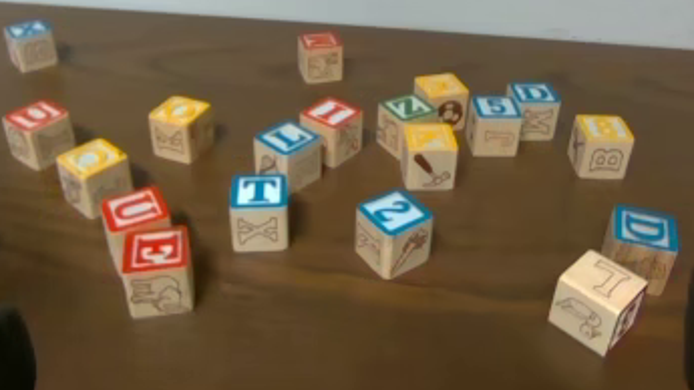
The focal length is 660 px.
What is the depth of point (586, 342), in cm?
30.7
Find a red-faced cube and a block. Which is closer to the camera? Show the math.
Red-faced cube: at (330, 119), depth ≈ 41.5 cm
Block: at (598, 288), depth ≈ 29.9 cm
Depths: 29.9 < 41.5
Closer: block
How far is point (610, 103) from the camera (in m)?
0.508
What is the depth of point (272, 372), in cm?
28.9
